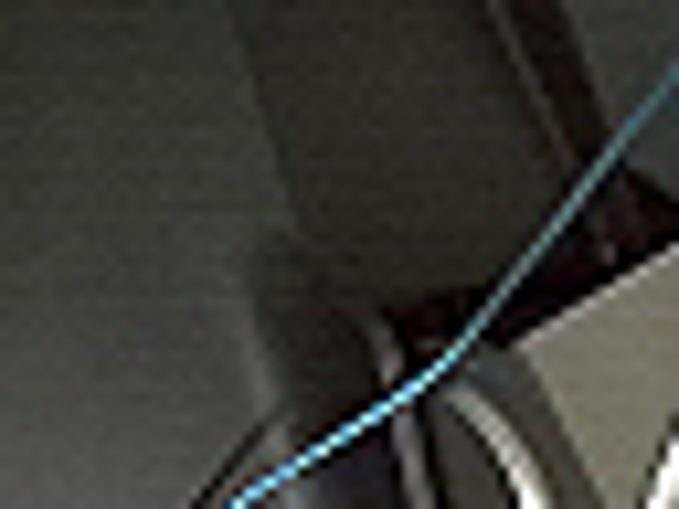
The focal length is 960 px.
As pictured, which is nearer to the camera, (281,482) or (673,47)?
(281,482)

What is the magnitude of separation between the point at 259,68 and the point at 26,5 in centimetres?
12.8

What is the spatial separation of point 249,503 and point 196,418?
1.58 inches

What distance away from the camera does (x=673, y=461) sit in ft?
1.149

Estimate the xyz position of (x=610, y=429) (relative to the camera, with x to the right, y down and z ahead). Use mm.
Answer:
(89, 59, 360)

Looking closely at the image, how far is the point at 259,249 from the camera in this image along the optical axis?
16.66 inches

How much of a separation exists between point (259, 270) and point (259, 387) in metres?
0.050

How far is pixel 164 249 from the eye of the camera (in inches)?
16.01

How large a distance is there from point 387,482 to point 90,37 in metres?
0.227

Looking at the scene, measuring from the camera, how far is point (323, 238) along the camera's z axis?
0.472 meters

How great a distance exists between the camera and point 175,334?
40.0 cm

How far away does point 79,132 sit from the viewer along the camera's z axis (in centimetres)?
40.2

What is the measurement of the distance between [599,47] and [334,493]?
0.949ft

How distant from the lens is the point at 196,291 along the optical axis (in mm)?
408

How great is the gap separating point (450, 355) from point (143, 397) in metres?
0.122

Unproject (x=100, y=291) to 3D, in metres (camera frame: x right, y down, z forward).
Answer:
(-0.099, 0.016, 0.393)

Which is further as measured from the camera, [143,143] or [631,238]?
[631,238]

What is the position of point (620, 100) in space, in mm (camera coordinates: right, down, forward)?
(144, -82, 550)

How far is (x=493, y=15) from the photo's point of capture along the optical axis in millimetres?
568

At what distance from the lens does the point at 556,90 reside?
55.6cm
